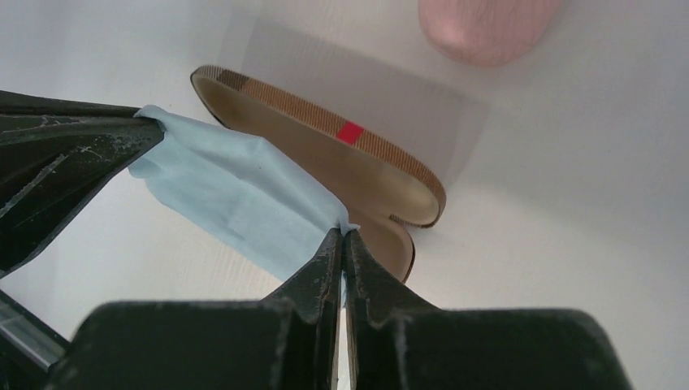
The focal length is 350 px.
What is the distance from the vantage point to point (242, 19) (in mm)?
235

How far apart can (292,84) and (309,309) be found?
185 mm

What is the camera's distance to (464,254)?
0.200 m

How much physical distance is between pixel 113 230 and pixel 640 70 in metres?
0.382

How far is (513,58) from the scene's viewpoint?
16.5 cm

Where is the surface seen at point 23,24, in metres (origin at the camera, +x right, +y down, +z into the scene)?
(-0.293, -0.155, 0.314)

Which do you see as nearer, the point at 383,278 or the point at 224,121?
the point at 383,278

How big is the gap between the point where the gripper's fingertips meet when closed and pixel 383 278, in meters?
0.059

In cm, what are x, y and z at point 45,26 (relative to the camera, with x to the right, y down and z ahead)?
(-26.6, -14.9, 30.4)

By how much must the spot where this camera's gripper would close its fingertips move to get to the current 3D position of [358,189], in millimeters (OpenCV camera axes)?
(8, -20, 51)

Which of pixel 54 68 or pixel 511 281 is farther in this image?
pixel 54 68

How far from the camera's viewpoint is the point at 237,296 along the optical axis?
262 millimetres

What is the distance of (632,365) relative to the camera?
0.177 m

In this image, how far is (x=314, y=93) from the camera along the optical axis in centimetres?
22.2

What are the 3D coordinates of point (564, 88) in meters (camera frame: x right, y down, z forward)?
(0.109, -0.054, 0.174)

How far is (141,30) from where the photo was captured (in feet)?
0.877

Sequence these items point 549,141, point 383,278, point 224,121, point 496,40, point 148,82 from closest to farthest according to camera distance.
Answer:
1. point 383,278
2. point 496,40
3. point 549,141
4. point 224,121
5. point 148,82

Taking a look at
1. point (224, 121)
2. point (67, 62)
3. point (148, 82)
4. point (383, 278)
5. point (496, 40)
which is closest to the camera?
point (383, 278)

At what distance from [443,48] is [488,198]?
0.083 metres

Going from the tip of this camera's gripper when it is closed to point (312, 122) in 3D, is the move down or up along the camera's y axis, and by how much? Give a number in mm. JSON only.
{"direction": "up", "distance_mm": 53}

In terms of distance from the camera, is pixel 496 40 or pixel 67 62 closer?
pixel 496 40

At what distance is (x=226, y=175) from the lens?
0.165m

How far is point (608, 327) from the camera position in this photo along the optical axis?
17.8cm

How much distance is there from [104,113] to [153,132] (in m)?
0.020

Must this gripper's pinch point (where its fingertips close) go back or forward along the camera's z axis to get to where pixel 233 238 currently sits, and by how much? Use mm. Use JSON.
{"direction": "forward", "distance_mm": 33}

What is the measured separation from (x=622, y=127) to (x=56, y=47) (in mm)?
423
